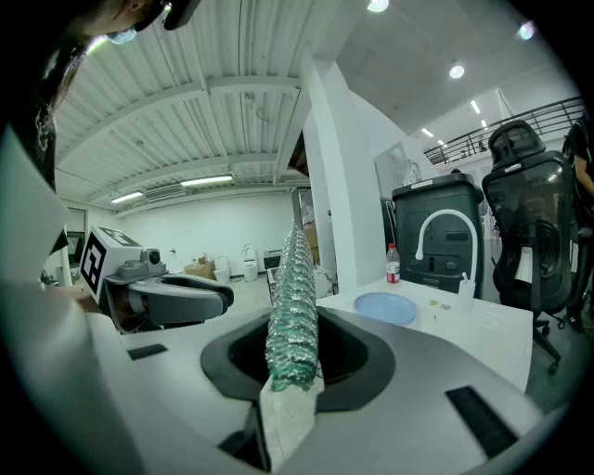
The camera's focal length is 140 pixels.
Operator: Tell me how far it is between the spot at pixel (239, 152) and the plate at (387, 308).
Robot: 336.0cm
Operator: From this vantage point, how far off is the red-capped bottle at (393, 263)?
Robot: 59.6cm
Operator: Please report the distance between the lens and the plate at (387, 308).
Robot: 49.9cm
Operator: What's the distance from my viewpoint to the spot at pixel (238, 245)?
Robot: 389.3cm
Operator: I'd like to know which is nearer the camera: the spot at pixel (390, 317) or the spot at pixel (249, 162).
Robot: The spot at pixel (390, 317)
Operator: Tell me the distance between the camera and the spot at pixel (355, 251).
Robot: 72.5cm
